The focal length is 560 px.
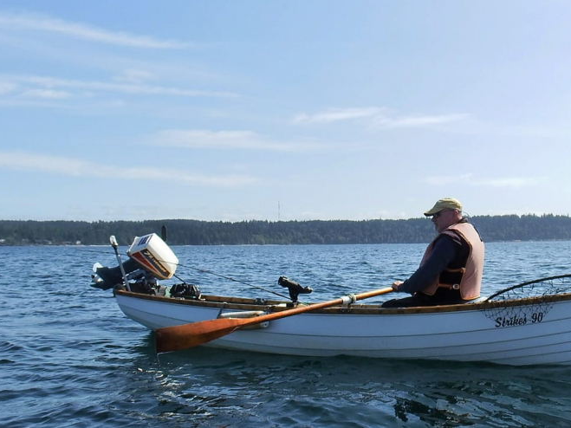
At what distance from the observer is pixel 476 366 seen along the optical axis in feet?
25.0

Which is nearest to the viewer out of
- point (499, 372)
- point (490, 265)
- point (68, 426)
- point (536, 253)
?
point (68, 426)

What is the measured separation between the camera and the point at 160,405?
673 centimetres

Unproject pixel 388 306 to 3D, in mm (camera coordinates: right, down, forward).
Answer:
(1540, 1377, 8272)

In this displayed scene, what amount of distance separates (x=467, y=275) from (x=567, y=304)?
4.28 ft

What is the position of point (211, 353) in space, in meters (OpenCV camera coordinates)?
(-1.21, 2.32, 9.33)

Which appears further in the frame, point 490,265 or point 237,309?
point 490,265

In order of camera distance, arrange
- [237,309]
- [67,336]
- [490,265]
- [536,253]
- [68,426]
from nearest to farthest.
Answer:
[68,426], [237,309], [67,336], [490,265], [536,253]

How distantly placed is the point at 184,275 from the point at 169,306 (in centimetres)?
2410

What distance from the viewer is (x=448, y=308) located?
732cm

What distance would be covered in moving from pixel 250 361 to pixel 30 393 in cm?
306

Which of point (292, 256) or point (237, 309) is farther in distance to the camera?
point (292, 256)

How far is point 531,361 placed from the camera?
748 centimetres

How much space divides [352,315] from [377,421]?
2.17 m

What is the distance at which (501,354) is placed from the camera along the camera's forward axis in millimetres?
7558

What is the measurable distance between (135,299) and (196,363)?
219cm

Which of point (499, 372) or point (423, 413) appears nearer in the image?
point (423, 413)

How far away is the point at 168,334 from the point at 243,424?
2.11m

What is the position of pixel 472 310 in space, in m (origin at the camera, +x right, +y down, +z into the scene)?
(2.48, 1.28, 7.28)

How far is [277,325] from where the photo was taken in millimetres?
8624

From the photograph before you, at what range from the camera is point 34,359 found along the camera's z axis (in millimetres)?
9243

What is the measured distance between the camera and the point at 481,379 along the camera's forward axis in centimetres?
716

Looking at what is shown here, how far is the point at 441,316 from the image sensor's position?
7.41 meters
